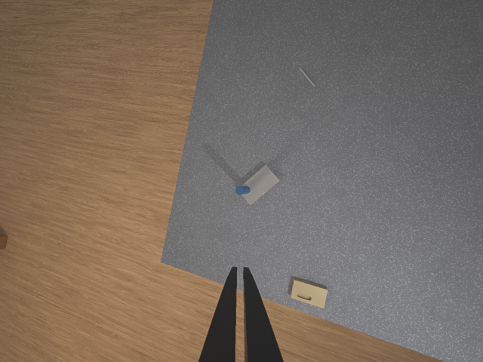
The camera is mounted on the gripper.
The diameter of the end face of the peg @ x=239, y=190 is 1.6 cm.
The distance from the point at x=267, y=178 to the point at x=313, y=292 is 25.3 cm.
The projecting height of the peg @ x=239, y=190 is 7.0 cm.
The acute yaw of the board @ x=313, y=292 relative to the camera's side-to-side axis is 11 deg.
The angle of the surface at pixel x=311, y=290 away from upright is 90 deg.
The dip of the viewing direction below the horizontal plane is 77 deg.
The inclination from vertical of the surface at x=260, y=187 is 90 deg.
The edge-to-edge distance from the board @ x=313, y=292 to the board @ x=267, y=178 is 18.0 cm.
